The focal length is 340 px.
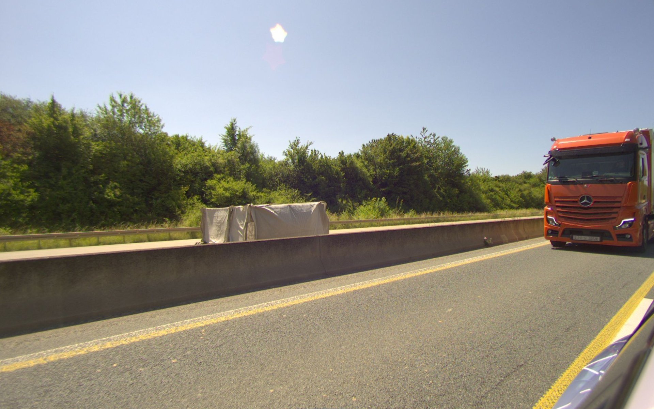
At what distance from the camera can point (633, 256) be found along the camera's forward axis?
31.3 feet

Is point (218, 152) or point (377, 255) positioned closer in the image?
point (377, 255)

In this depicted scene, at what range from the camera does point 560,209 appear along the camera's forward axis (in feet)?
36.8

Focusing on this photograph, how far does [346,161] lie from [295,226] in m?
35.7

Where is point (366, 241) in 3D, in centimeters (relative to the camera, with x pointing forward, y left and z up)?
(823, -105, -97)

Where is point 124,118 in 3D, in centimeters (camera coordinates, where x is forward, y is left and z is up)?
(2954, 1729, 689)

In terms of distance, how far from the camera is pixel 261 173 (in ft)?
118

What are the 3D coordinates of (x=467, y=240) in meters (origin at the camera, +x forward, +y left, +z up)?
(11.40, -4.89, -1.28)

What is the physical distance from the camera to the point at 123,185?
1028 inches

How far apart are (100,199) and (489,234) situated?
24875 mm

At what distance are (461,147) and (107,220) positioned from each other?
5551 centimetres

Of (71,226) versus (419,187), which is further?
(419,187)

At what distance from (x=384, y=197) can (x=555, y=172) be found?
29345 mm

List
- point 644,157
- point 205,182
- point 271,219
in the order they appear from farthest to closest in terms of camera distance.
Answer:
1. point 205,182
2. point 644,157
3. point 271,219

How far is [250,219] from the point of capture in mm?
8761

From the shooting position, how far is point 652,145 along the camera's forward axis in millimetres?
11105

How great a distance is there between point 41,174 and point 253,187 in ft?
50.4

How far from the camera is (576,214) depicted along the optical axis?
35.6ft

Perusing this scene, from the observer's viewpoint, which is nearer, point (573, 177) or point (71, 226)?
point (573, 177)

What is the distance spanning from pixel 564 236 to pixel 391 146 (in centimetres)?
3978

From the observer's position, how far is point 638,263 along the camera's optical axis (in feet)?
26.8

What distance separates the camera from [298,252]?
6.89m

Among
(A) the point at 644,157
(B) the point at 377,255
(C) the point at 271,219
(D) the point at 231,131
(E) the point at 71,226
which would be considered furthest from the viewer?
(D) the point at 231,131
